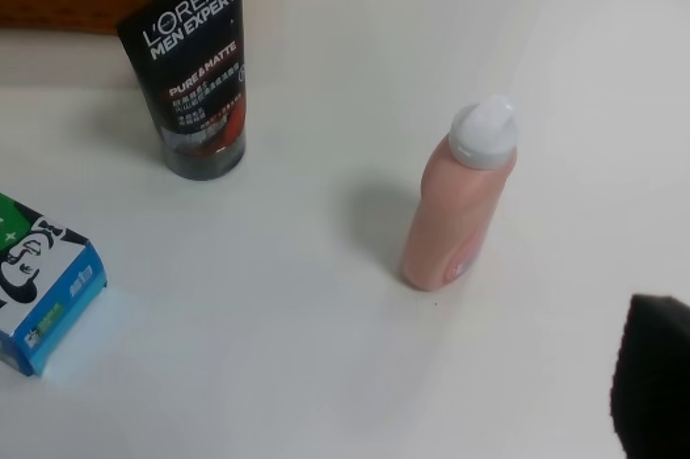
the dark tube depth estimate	36.7 cm.
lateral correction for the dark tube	Left.
